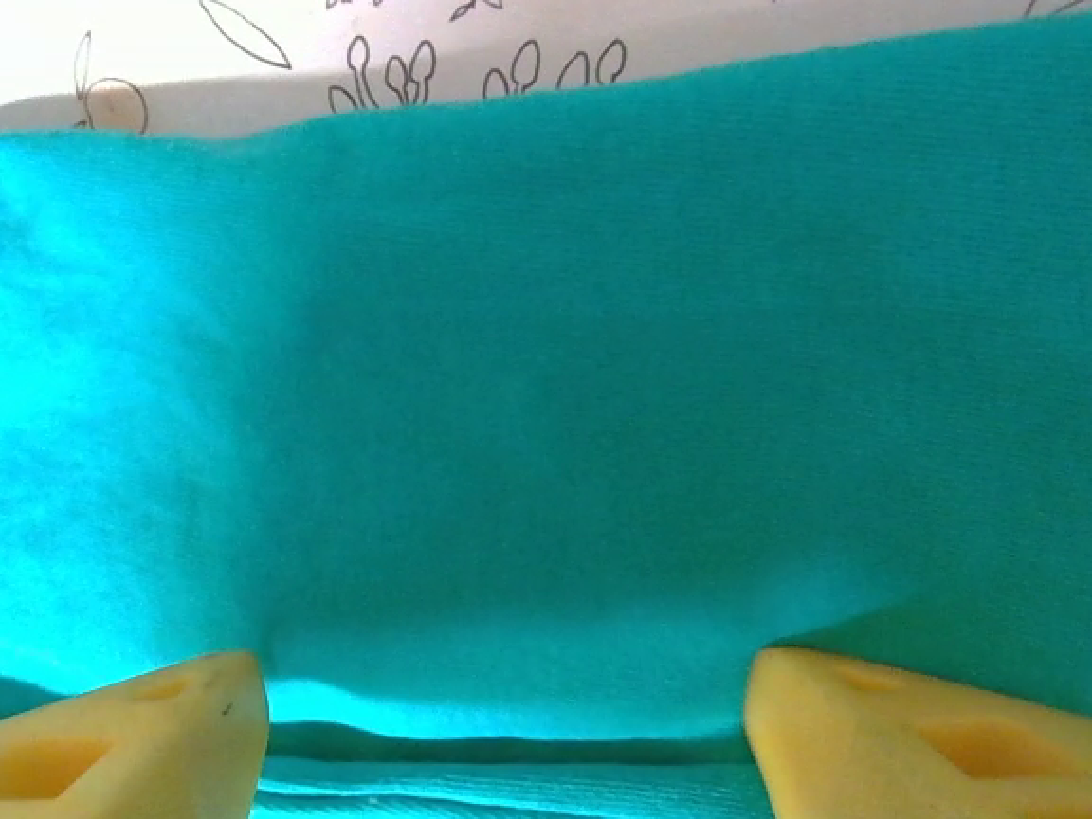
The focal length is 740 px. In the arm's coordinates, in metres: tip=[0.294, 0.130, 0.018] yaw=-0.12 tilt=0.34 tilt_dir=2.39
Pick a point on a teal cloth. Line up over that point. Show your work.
Teal cloth: pixel (510, 412)
Spot straight below the gripper: (515, 683)
Gap right in the image ≈ 0.000 m
Gap up in the image ≈ 0.035 m
Image right, in the arm's axes = (cos(yaw), sin(yaw)) = (cos(-0.12), sin(-0.12)) = (0.993, -0.120)
Image up, in the arm's axes = (-sin(yaw), cos(yaw)) = (0.120, 0.993)
Move = gap right × image right + gap up × image up = 0.000 × (0.993, -0.120) + 0.035 × (0.120, 0.993) = (0.004, 0.035) m
Goal = tip + move = (0.294, 0.130) + (0.004, 0.035) = (0.298, 0.165) m
Length of the move = √(0.004² + 0.035²) = 0.035 m
Lined up before moving (within 0.02 m)? 0.035 ≥ 0.02, so no
